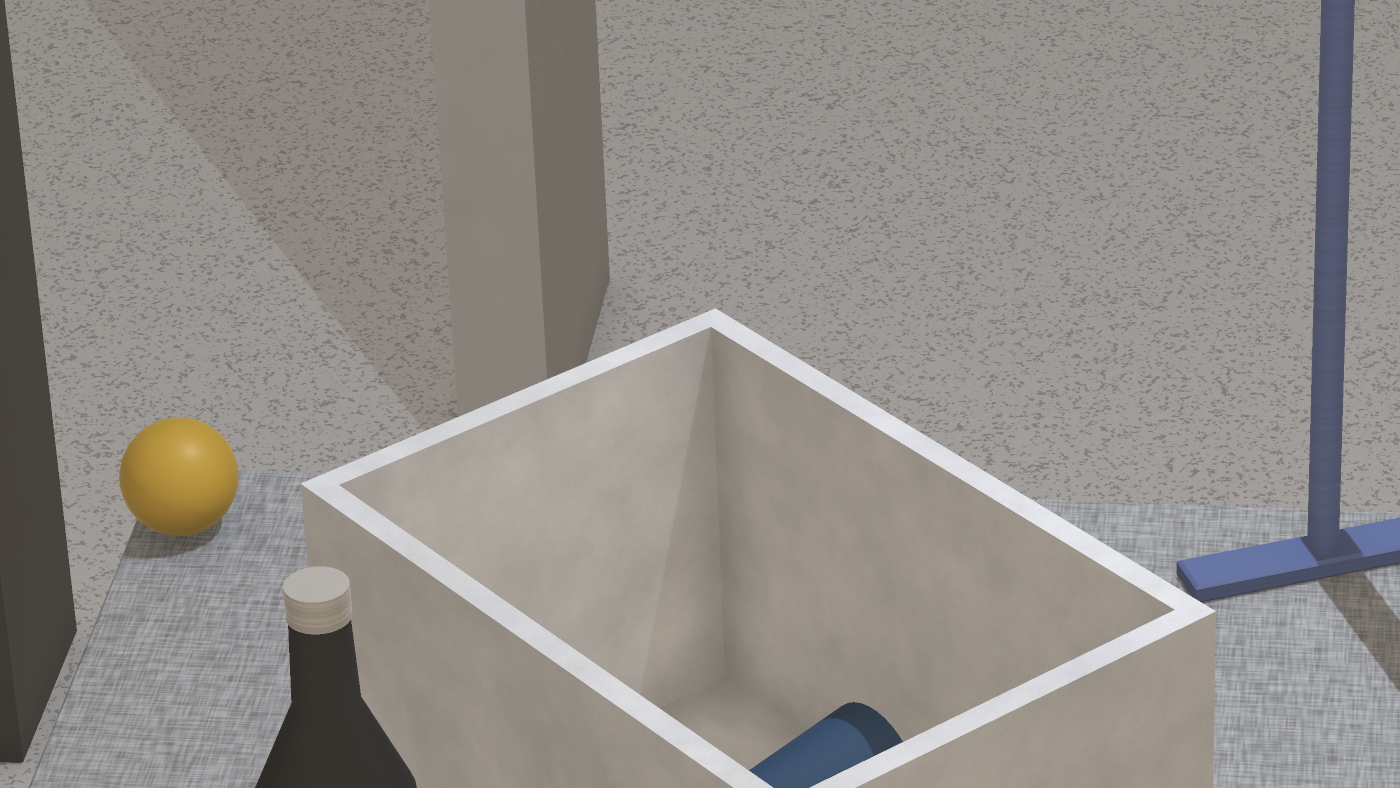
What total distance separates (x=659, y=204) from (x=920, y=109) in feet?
0.948

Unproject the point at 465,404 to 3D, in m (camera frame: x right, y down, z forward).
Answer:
(-0.190, 0.009, 4.338)

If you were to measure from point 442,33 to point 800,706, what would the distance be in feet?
4.736

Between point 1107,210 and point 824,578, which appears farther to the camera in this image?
point 1107,210

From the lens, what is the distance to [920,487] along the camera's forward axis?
2.651 metres

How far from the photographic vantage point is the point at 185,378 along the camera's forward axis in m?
4.531

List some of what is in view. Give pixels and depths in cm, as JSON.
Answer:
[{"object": "ball", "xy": [178, 476], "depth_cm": 297.3}]

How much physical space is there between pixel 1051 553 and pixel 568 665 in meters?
0.251

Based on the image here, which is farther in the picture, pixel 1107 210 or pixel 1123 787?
pixel 1107 210

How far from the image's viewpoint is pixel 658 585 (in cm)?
280.7

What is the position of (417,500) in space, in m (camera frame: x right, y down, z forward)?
(-0.141, 0.053, 2.674)

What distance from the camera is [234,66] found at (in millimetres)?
5024

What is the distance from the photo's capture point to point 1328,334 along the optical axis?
286.2 centimetres

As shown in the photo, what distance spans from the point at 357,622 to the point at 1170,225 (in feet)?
7.058

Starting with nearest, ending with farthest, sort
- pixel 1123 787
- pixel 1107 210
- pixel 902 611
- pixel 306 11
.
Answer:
pixel 1123 787, pixel 902 611, pixel 1107 210, pixel 306 11

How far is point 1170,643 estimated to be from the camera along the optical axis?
2.499 meters

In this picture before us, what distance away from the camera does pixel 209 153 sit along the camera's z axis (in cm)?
487.7

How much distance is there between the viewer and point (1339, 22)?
2.766 meters
